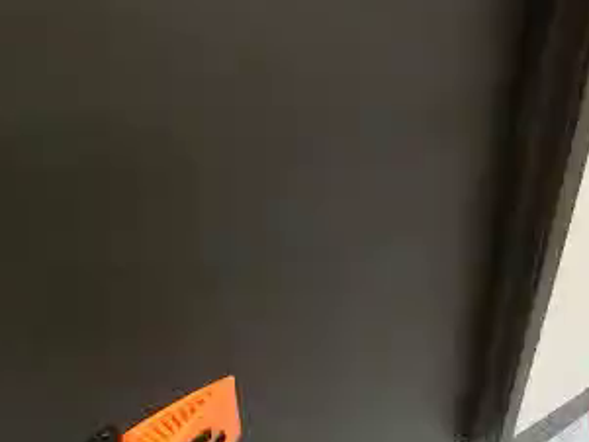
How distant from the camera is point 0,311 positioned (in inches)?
17.92

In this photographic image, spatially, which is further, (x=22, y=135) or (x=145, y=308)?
(x=145, y=308)

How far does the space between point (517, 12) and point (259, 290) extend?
0.411 m

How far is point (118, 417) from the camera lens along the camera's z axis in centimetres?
54.8

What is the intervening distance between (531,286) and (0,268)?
60.0 centimetres

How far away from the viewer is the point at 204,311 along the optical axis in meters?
0.529

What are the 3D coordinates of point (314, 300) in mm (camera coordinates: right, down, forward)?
(25, 98, 579)

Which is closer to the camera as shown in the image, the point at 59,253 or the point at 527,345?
the point at 59,253

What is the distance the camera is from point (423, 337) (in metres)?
0.692

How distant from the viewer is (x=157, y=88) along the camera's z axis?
16.30 inches

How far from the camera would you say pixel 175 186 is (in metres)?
0.455

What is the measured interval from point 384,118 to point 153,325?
317 mm

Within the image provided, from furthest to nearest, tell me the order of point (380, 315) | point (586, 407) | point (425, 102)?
point (586, 407) → point (380, 315) → point (425, 102)

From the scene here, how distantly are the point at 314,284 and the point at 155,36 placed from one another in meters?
0.296

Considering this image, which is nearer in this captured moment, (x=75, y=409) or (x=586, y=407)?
(x=75, y=409)

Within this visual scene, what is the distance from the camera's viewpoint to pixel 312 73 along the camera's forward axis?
1.448 feet

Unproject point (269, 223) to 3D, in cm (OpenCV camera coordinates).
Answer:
(-2.3, 0.4, 50.5)

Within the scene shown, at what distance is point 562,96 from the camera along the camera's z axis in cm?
47.2

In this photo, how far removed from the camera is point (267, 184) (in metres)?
0.482

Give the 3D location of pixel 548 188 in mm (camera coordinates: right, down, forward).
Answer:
(309, -43, 529)

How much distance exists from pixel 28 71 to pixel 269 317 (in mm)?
316

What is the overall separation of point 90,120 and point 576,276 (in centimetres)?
65.8

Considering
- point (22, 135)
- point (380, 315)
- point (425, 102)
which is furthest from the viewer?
point (380, 315)
